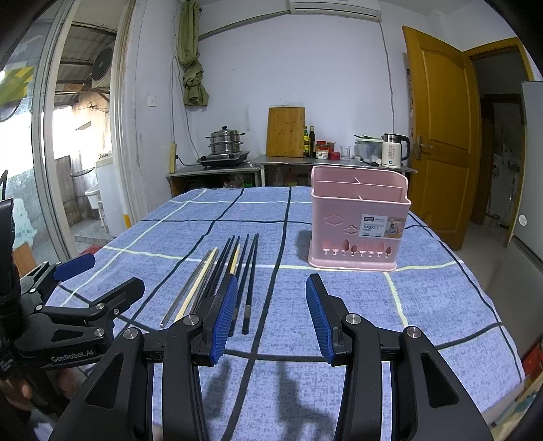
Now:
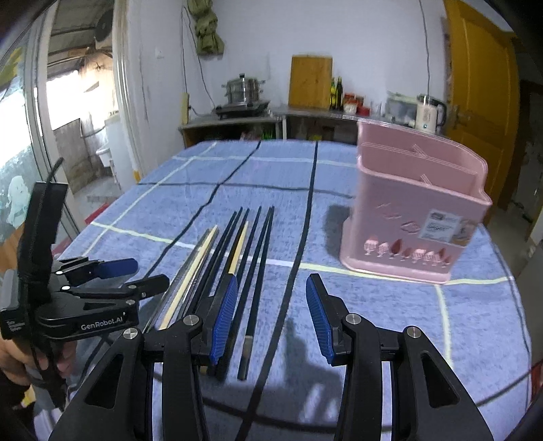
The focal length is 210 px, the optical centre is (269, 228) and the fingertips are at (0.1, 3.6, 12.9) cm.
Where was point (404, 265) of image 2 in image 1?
[355, 259]
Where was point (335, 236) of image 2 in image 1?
[304, 249]
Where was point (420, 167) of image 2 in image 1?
[358, 190]
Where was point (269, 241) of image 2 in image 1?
[256, 254]
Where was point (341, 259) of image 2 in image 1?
[308, 261]
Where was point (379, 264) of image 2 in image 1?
[336, 261]
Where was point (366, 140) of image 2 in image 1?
[316, 177]
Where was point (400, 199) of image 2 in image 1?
[341, 211]
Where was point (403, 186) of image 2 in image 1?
[342, 202]
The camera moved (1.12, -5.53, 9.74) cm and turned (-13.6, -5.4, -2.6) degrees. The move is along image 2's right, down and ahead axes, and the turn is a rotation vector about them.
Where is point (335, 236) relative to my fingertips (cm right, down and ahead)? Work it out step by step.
In image 1: (304, 249)
Lens distortion: small
Corrected for the turn = (304, 249) rotated by (13.6, 5.4, 2.6) degrees = (325, 201)
Disparity in y = 201 - 236 = -35 px
Pixels from centre = 201 - 228 = -27 px
Depth = (focal length * move down - pixels from centre * move ahead) / disparity = (210 * (-5.53) - (-27) * 9.74) / (-35) = (-1161.3 - (-262.98)) / (-35) = -898.32 / (-35) = 25.7 cm
Right of the camera ≈ 8.4 cm
Down from the camera ≈ 1.0 cm
From the fingertips = (right, down, depth) - fingertips = (8.4, 1.0, 25.7) - (0.1, 3.6, 12.9) = (8.3, -2.6, 12.8) cm
Would closing now pinch that exact spot? no
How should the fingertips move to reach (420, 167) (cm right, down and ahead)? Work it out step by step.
In image 1: (358, 190)
Lens distortion: too large to triangulate
Estimated depth ≈ 16.2 cm
Right of the camera ≈ 15.0 cm
Down from the camera ≈ -6.0 cm
From the fingertips = (right, down, depth) - fingertips = (15.0, -6.0, 16.2) - (0.1, 3.6, 12.9) = (14.9, -9.6, 3.3) cm
Would closing now pinch that exact spot? no
